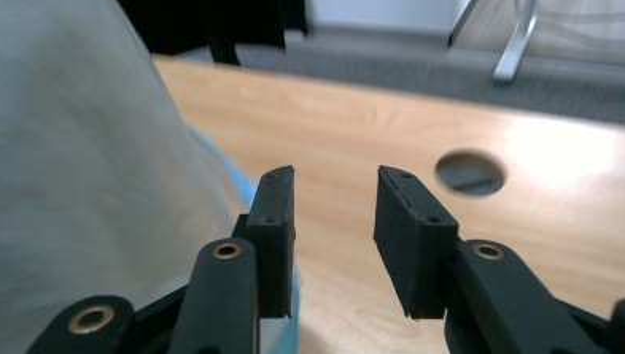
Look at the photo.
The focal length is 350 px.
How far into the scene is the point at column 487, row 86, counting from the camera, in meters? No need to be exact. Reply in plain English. The distance between the camera and the point at column 487, row 86 comes out to 1.3 m.
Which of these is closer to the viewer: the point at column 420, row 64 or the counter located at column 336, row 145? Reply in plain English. For the point at column 420, row 64 versus the counter located at column 336, row 145, closer to the camera is the counter located at column 336, row 145.
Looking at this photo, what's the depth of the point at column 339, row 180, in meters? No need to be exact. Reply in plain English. The point at column 339, row 180 sits 0.3 m from the camera.
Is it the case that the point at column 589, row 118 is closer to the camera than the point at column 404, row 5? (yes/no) Yes.
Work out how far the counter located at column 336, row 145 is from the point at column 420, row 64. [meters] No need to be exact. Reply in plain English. The real-world distance between the counter located at column 336, row 145 and the point at column 420, row 64 is approximately 1.4 m.
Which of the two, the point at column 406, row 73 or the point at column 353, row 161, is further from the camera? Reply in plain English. Of the point at column 406, row 73 and the point at column 353, row 161, the more distant from the viewpoint is the point at column 406, row 73.
